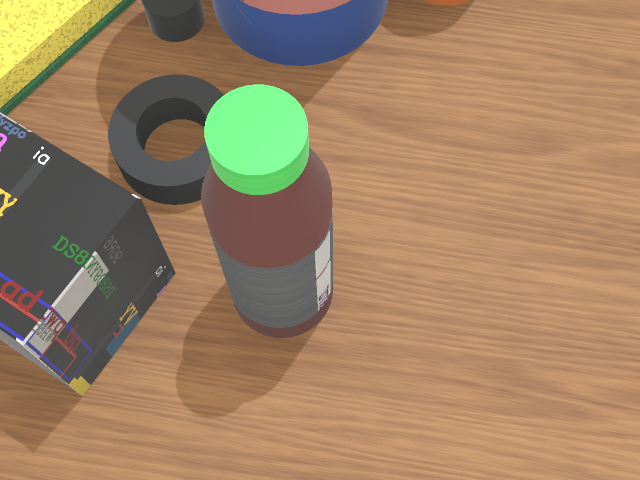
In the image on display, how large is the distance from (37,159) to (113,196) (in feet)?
0.107

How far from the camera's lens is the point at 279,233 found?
11.11 inches

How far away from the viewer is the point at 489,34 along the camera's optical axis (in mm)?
435

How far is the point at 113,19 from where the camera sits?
440 mm

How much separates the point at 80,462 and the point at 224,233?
0.435 feet

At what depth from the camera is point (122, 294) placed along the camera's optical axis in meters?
0.349

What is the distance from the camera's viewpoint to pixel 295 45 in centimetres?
41.4

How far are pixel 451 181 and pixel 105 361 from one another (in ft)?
0.559

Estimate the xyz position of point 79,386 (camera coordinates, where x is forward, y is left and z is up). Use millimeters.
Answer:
(360, 97, -59)

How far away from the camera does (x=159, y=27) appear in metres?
0.427

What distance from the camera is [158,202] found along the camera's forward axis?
40.2cm

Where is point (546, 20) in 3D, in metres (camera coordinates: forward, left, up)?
(0.437, -0.111, 0.107)

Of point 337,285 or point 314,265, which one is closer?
point 314,265

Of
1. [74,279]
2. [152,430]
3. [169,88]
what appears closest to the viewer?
[74,279]

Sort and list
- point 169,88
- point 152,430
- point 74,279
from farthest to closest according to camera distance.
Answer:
point 169,88
point 152,430
point 74,279

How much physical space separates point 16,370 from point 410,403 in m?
0.165

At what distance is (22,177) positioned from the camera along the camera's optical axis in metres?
0.322

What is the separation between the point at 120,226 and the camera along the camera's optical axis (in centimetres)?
31.6

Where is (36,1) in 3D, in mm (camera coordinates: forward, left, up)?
(415, 131, 111)

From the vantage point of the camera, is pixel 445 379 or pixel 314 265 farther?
pixel 445 379

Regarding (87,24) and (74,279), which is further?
(87,24)

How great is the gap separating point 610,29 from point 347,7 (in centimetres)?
13.4

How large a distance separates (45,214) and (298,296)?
96 millimetres
